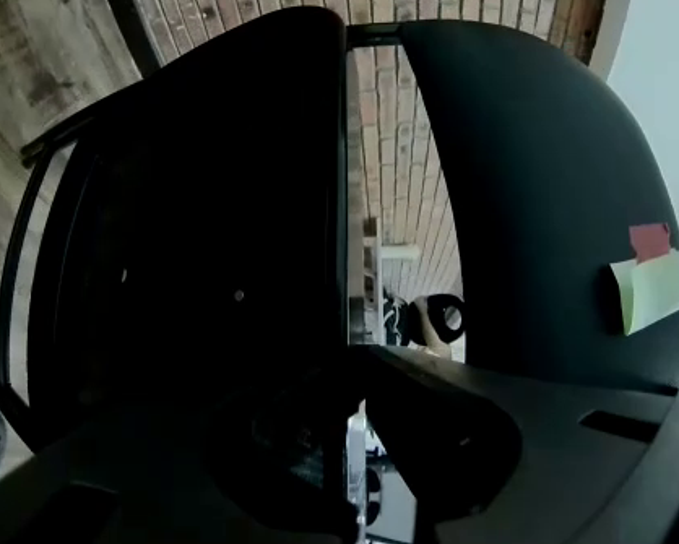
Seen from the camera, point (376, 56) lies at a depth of 48.6 cm.
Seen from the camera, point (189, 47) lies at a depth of 45.9 cm.
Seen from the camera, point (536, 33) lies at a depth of 34.2 cm.
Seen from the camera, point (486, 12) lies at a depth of 33.5 cm.
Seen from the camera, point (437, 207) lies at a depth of 99.2 cm.
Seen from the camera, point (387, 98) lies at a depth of 59.2 cm.
